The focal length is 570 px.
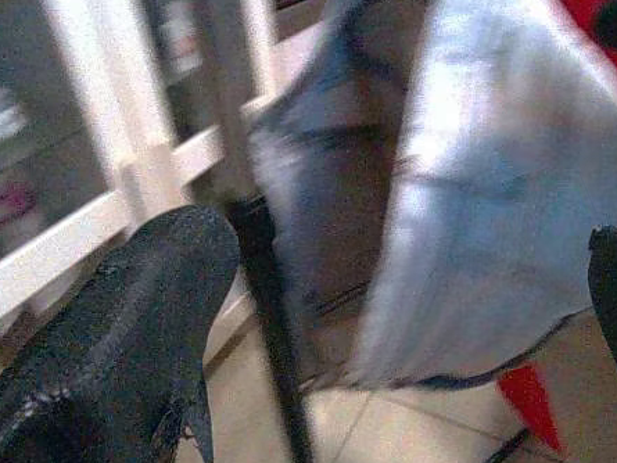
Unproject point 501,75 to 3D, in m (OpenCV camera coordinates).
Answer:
(0.097, -0.079, 0.274)

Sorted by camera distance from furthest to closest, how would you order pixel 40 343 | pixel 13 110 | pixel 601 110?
pixel 13 110
pixel 601 110
pixel 40 343

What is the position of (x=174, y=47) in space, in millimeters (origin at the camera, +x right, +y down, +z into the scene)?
(-211, -291, 899)

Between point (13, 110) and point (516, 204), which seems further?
point (13, 110)

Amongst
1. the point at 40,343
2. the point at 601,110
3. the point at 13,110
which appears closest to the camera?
the point at 40,343

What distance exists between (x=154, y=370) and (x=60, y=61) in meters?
0.730

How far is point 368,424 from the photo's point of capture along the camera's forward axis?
1.019 meters

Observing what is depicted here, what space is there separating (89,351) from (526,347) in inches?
11.97

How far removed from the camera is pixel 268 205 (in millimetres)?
328

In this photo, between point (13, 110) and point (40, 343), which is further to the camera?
point (13, 110)

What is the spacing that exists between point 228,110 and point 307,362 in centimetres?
23.7

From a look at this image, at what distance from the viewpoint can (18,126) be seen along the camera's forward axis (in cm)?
74.9

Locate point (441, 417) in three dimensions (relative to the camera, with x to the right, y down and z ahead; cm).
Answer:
(23.8, 33.1, 101.3)

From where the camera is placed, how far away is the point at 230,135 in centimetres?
29.4

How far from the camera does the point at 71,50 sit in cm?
70.3

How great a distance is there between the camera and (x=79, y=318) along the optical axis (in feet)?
0.228

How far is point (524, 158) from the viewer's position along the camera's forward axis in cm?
26.8

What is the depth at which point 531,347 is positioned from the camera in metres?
0.325

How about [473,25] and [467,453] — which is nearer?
[473,25]

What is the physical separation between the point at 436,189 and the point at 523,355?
12.9 cm

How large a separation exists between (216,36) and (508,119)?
145 millimetres

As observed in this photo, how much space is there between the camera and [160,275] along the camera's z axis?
0.077 metres

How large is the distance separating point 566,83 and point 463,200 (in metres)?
0.075
